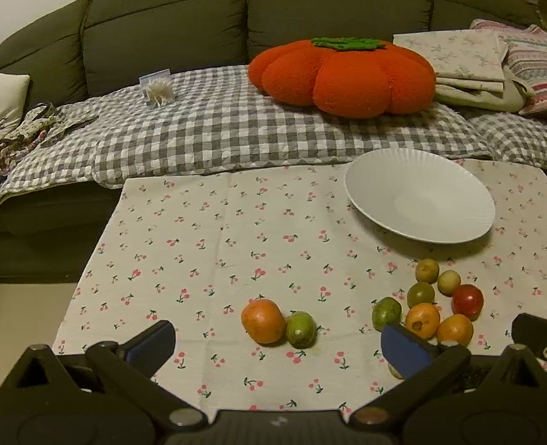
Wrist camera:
Which is nearer to us in this shot, the small round orange fruit at pixel column 262, row 321 or the spot at column 40, row 91? Use a full sentence.

Weighing the small round orange fruit at pixel column 262, row 321 against the spot at column 40, row 91 for camera distance, the nearer is the small round orange fruit at pixel column 262, row 321.

Report the depth value at the spot at column 86, row 284. [centimetres] Use a full sentence.

From the viewpoint of this photo, the spot at column 86, row 284 is 35.2 cm away.

Hey, which is nearer the camera, the spot at column 326, row 51 or the spot at column 437, row 329? Use a full sentence.

Of the spot at column 437, row 329 and the spot at column 326, row 51, the one nearer the lens is the spot at column 437, row 329.

closer one? the spot at column 463, row 295 / the spot at column 60, row 72
Use a full sentence.

Comparing the spot at column 463, row 295 with the spot at column 60, row 72, the nearer to the camera is the spot at column 463, row 295.

I'm wondering how far the spot at column 401, row 174 is from the small round orange fruit at pixel column 262, row 321. [centimetres] Use a full sentence.

The 3D distance between the small round orange fruit at pixel column 262, row 321 and the spot at column 401, row 174 comes to 31.5 cm.

